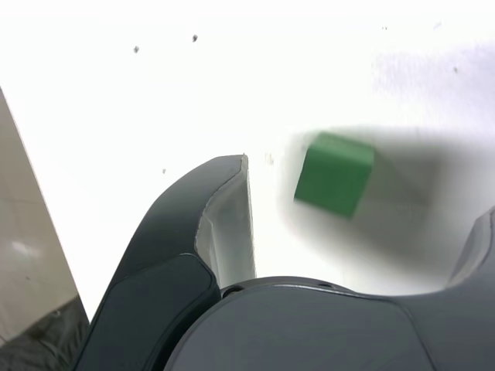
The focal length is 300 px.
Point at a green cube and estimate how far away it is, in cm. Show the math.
Position in the image: (337, 166)
Opposite edges: (304, 161), (365, 184)
Size in pixels = √((365 - 304)² + (184 - 161)²) = 65 px
Actual size ≈ 4.0 cm
Distance = focal length · actual size / size in pixels = 300 · 4.0 / 65 = 18.5 cm
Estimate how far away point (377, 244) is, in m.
0.24
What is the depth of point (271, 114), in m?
0.23
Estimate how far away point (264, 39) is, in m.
0.21
